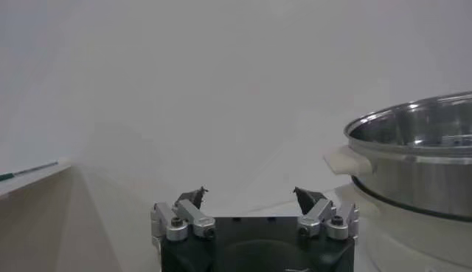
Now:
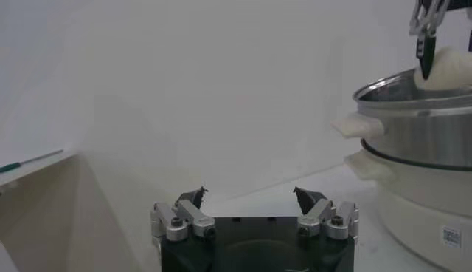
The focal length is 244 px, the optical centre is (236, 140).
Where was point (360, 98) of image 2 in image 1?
[350, 134]
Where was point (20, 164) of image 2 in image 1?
[13, 175]
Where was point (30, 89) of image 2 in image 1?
[29, 101]
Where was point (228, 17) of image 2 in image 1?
[228, 40]
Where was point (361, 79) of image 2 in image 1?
[357, 105]
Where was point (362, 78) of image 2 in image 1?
[358, 104]
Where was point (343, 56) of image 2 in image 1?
[339, 82]
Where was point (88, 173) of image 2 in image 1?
[81, 186]
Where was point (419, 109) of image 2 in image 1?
[405, 154]
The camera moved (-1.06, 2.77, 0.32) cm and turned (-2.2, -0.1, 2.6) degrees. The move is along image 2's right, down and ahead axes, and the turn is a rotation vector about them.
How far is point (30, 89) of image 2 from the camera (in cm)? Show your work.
In image 1: (29, 101)
Lens distortion: small
With the camera's turn undone = (29, 101) rotated by (2.2, 0.1, -2.6) degrees = (27, 101)
Disparity in y = 101 - 89 = 12 px
Pixels from centre = 101 - 140 = -39 px
Depth = (focal length × move down - pixels from centre × move ahead) / disparity = (244 × 2.77 - (-39) × 0.32) / 12 = (675.88 - (-12.48)) / 12 = 688.36 / 12 = 57.4 cm
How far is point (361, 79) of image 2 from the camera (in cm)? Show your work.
In image 1: (357, 105)
Lens distortion: small
With the camera's turn undone = (357, 105) rotated by (2.2, 0.1, -2.6) degrees = (356, 90)
Disparity in y = 90 - 79 = 11 px
Pixels from centre = 90 - 140 = -50 px
Depth = (focal length × move down - pixels from centre × move ahead) / disparity = (244 × 2.77 - (-50) × 0.32) / 11 = (675.88 - (-16)) / 11 = 691.88 / 11 = 62.9 cm
